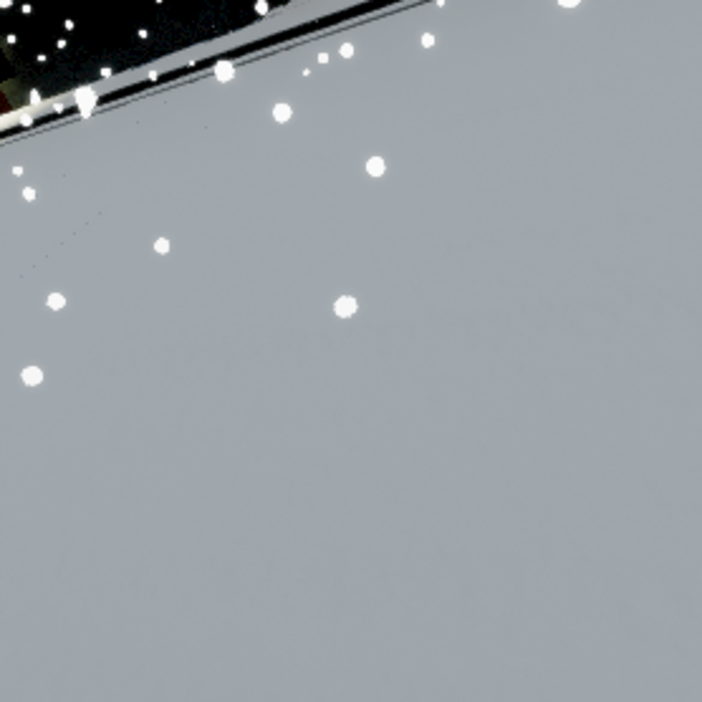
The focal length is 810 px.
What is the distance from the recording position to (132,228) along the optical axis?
998cm

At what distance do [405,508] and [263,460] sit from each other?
44.6 inches

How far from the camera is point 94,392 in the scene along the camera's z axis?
6.41m

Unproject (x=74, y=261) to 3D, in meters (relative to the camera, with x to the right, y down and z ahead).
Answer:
(-3.20, -0.97, 9.80)

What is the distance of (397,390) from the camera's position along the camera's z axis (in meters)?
4.68

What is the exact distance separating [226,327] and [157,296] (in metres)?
1.47

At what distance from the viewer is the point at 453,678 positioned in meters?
2.88

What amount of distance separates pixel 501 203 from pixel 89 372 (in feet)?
11.8

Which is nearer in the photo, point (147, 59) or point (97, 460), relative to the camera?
point (97, 460)

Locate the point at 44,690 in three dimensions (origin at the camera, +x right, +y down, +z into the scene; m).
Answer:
(-1.45, 1.62, 3.74)

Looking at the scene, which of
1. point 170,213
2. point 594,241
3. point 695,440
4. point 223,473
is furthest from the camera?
point 170,213

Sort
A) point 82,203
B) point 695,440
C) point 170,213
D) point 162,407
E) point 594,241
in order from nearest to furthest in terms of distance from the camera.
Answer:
point 695,440, point 594,241, point 162,407, point 170,213, point 82,203

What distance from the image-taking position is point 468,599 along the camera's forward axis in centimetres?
317

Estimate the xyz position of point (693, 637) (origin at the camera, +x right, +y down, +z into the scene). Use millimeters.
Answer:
(1181, 995, 2631)

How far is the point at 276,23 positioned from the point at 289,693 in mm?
16492

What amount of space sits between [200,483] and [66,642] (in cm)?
114

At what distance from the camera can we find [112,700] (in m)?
3.49

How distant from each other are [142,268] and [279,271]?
2171 mm

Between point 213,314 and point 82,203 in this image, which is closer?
point 213,314

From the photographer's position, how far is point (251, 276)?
715cm

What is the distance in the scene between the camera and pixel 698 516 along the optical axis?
10.0 ft

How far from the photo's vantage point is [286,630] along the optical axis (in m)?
3.43
